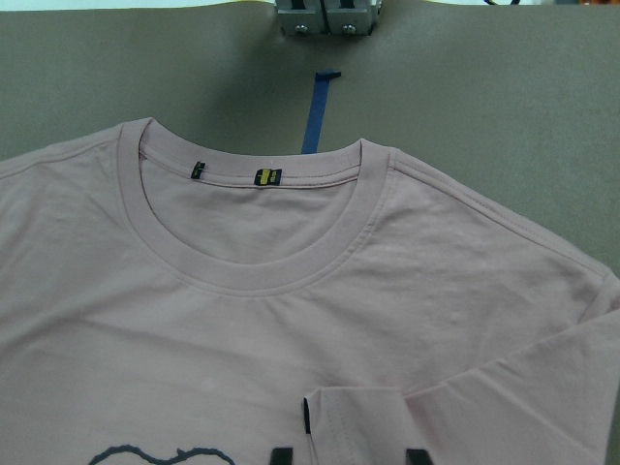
Determine whether the point at <305, 383> is located at a distance greater than 36 centimetres from the camera.
Answer: No
How far is the point at <57, 90> from where the picture was taken?
Answer: 35 centimetres
please estimate depth for the point at <349, 263>
Answer: 26 centimetres
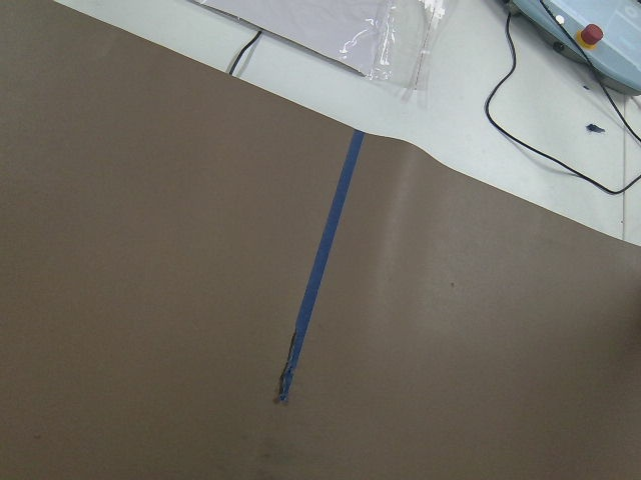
Determine whether the point at <354, 81> is located at a distance greater than 30 centimetres from the camera.
Answer: Yes
How far is the point at <613, 273> from where the picture was taken?
Answer: 47 centimetres
please estimate depth for the point at <613, 148>
Answer: 69 centimetres
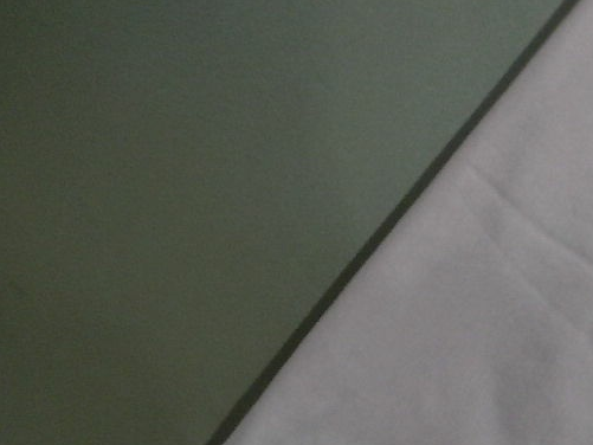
Determine whether the point at <155, 100> is located at a distance greater than 40 centimetres from the camera.
Answer: No
How far is the point at <501, 226> from where the picture was taken?
Answer: 16 centimetres
please estimate depth for the point at <6, 207>
Answer: 16 centimetres
